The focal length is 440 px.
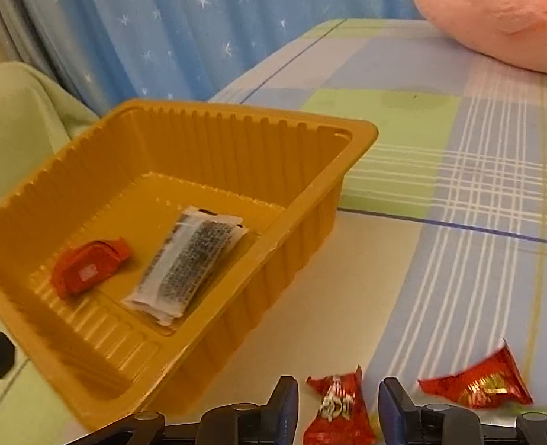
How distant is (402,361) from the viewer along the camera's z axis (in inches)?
7.94

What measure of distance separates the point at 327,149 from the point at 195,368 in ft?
0.488

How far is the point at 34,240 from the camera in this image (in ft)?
1.124

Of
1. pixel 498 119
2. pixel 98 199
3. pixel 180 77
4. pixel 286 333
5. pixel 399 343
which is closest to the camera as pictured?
pixel 399 343

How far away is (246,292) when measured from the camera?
20.7 centimetres

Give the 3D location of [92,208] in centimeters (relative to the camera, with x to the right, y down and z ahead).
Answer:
(-16.4, -1.7, 37.9)

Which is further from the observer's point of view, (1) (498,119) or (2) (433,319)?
(1) (498,119)

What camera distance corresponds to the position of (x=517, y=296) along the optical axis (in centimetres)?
20.8

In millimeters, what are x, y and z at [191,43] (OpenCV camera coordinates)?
(-199, -418, 966)

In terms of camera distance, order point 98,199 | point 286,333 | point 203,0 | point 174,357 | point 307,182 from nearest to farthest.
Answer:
point 174,357 → point 286,333 → point 307,182 → point 98,199 → point 203,0

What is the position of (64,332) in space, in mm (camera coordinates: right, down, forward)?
(-141, 68, 265)

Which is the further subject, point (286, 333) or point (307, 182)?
point (307, 182)

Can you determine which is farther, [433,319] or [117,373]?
[117,373]

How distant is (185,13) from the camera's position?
2.696 ft

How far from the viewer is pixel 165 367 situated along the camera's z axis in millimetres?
159

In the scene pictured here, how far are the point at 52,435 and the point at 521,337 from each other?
27.2cm

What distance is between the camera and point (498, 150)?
30.2 centimetres

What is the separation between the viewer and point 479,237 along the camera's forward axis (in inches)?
9.67

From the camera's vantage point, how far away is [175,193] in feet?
1.211

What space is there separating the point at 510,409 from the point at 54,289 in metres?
0.300

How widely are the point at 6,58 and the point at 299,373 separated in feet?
4.654

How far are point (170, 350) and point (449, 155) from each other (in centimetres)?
24.7

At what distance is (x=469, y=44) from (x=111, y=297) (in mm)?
437
